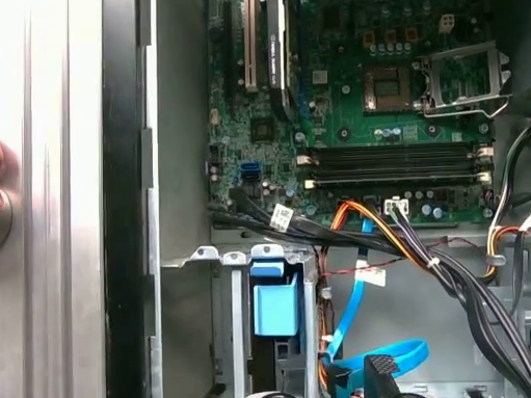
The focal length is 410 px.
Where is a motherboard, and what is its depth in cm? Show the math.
Location: (357, 75)
Edge pixels: (210, 93), (499, 93)
Span in pixels = 499 - 210 = 289 px
Real span ≈ 24.3 cm
Distance from the camera = focal length × real span / span in pixels = 410 × 24.3 / 289 = 34.5 cm
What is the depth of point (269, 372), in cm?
22.1
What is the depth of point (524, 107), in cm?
33.7
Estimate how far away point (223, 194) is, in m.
0.362
